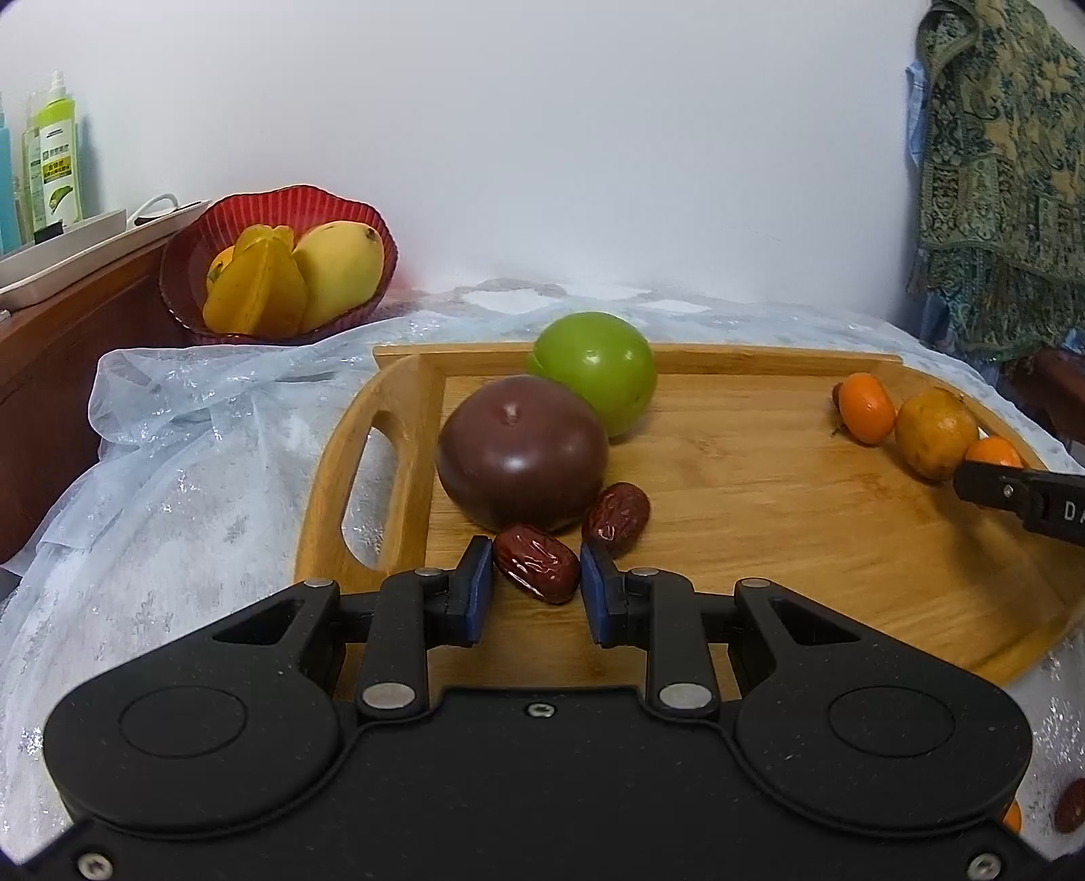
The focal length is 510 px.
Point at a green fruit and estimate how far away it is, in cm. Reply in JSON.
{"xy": [593, 353], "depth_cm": 21.6}
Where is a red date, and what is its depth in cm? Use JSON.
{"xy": [529, 558], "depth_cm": 15.7}
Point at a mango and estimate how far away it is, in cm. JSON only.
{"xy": [340, 255], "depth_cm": 34.7}
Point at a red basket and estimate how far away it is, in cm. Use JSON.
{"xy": [303, 206], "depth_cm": 43.5}
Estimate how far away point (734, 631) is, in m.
0.093
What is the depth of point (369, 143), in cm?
46.8
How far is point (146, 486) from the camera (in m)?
0.206
